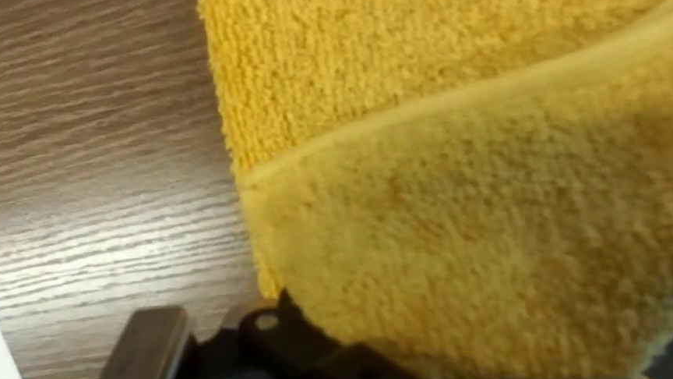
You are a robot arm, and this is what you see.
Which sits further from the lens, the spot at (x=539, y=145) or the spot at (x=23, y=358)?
The spot at (x=23, y=358).
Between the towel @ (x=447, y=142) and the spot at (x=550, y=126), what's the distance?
24 millimetres.
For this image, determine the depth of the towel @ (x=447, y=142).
134 millimetres.
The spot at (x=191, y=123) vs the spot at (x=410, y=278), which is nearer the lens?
The spot at (x=410, y=278).
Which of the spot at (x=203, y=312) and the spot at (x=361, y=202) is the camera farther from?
The spot at (x=203, y=312).
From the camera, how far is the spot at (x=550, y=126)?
126 millimetres.
